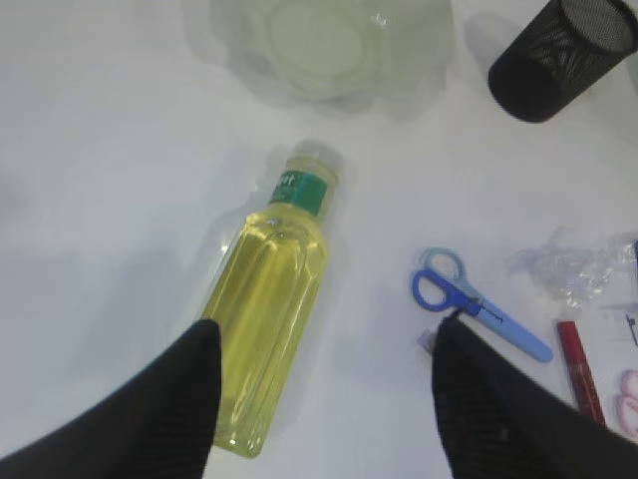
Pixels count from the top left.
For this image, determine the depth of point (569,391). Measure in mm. 377 mm
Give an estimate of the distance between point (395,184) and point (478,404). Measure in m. 0.325 m
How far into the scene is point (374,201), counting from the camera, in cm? 39.5 cm
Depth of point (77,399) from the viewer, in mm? 287 mm
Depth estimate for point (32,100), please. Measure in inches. 13.7 in
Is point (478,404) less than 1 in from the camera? Nope
